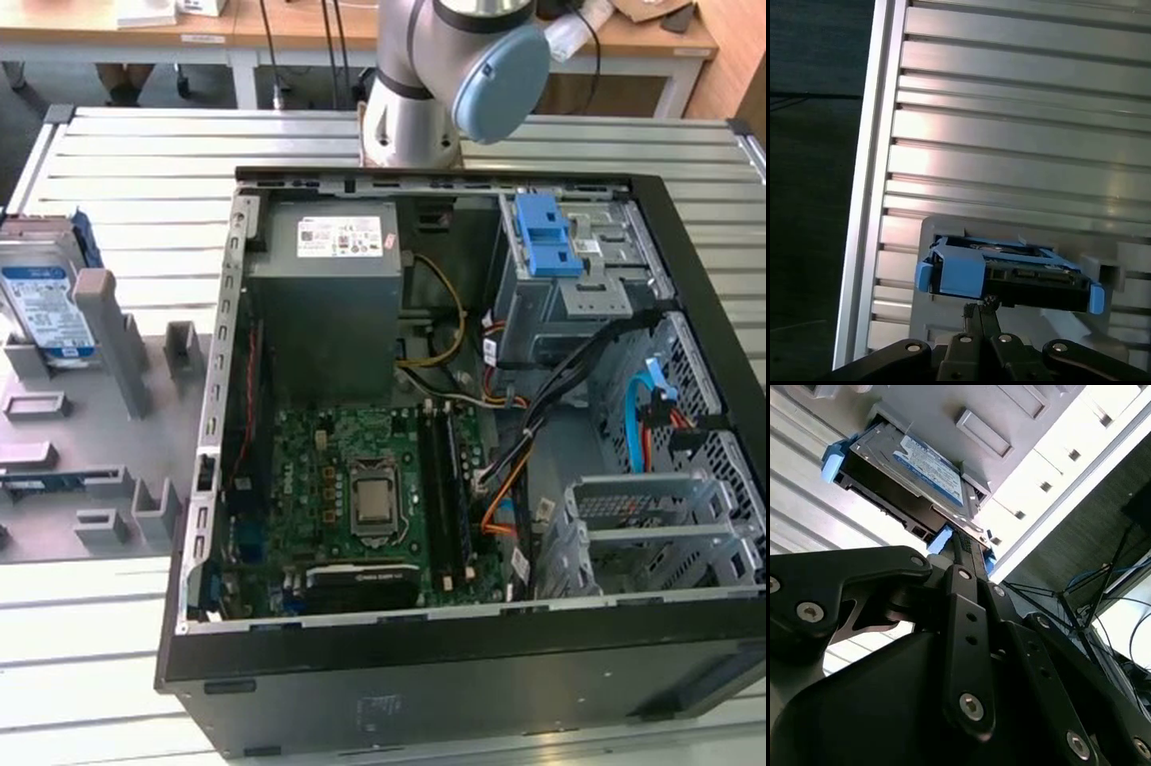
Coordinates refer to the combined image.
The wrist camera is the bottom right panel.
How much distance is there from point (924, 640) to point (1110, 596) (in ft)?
4.535

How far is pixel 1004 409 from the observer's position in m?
0.286

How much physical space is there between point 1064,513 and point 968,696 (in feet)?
1.059

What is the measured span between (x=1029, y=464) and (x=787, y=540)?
283mm

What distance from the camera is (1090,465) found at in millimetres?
329

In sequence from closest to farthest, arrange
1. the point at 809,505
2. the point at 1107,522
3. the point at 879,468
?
the point at 879,468 → the point at 809,505 → the point at 1107,522

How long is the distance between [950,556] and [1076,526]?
1225mm

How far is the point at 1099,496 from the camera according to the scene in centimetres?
120.3

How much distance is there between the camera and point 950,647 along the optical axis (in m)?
0.078

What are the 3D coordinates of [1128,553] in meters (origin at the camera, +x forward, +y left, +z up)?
(1.323, -0.684, 0.089)

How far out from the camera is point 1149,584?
4.211 ft

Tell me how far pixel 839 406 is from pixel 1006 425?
0.510 ft

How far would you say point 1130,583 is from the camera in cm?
129.6

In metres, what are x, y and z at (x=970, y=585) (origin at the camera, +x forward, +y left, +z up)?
(0.117, -0.004, -0.004)

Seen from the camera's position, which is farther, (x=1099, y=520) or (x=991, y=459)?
(x=1099, y=520)

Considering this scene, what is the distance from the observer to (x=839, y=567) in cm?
8.8

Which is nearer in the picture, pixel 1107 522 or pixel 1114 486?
pixel 1114 486

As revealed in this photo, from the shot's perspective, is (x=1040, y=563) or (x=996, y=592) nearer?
(x=996, y=592)

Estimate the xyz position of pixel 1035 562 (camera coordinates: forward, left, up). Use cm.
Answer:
(135.0, -31.4, 5.2)

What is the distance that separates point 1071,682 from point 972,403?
0.265 m

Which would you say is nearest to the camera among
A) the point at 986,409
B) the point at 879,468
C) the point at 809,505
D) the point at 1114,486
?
the point at 879,468

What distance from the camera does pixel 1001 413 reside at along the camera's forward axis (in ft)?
0.944

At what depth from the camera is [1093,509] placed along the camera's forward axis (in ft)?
4.035
